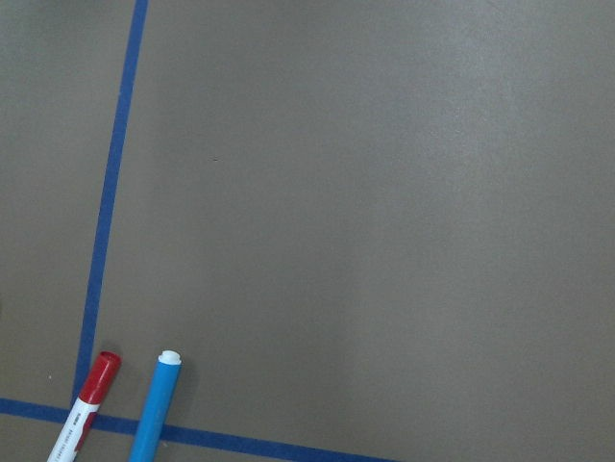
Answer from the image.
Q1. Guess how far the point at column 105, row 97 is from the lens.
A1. ~327 millimeters

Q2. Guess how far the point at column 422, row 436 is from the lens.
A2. ~278 millimeters

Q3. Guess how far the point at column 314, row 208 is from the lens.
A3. ~302 millimeters

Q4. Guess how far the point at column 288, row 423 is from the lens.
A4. ~286 millimeters

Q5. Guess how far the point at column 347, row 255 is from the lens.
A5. ~296 millimeters

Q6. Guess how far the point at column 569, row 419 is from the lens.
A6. ~271 millimeters

